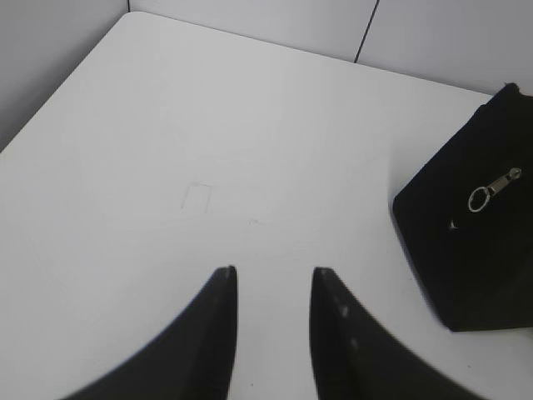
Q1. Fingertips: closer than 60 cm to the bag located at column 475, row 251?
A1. yes

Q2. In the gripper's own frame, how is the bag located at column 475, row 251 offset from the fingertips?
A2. right 17.5 cm / down 10.3 cm / forward 21.5 cm

